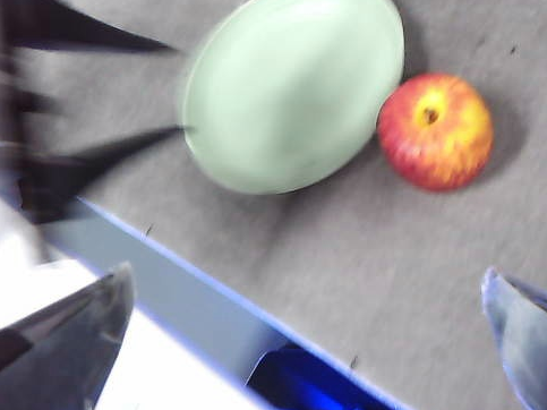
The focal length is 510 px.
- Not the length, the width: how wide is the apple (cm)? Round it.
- around 7cm
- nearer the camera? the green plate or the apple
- the apple
